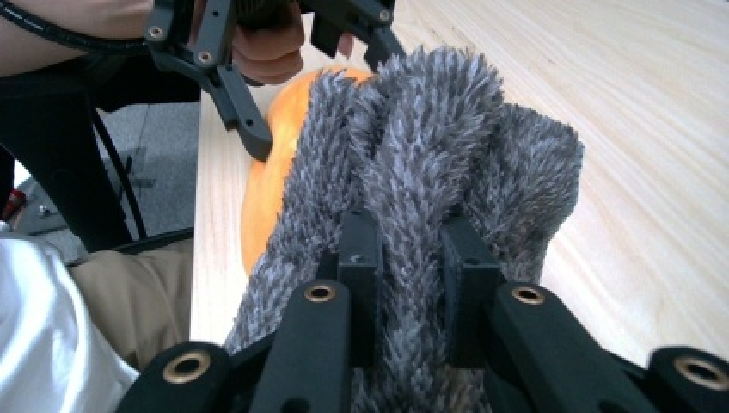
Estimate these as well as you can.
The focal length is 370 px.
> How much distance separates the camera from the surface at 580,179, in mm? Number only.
263
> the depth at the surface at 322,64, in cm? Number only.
39.6
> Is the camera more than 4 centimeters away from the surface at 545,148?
yes
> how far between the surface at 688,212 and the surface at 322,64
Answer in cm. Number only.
33.6
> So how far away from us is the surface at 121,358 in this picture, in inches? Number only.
11.5
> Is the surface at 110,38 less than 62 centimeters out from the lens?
yes
